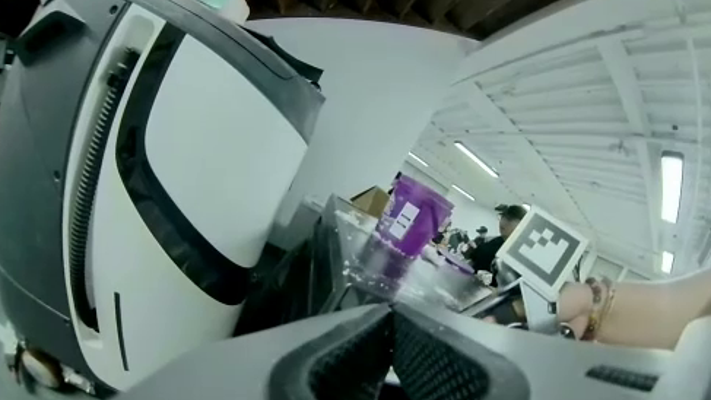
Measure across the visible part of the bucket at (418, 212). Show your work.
True size ≈ 13.4 cm
Edges: (390, 203), (436, 234)
Apparent size = √((436 − 390)² + (234 − 203)²) = 55 px
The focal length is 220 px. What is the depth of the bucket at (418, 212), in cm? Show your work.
Depth = focal length × true size ÷ apparent size = 220 × 13.4 ÷ 55 = 53.6 cm
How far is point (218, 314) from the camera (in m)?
0.342
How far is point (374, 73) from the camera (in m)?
1.532
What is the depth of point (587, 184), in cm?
272.3
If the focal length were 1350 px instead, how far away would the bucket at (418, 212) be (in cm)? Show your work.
Depth = focal length × true size ÷ apparent size = 1350 × 13.4 ÷ 55 = 328.9 cm
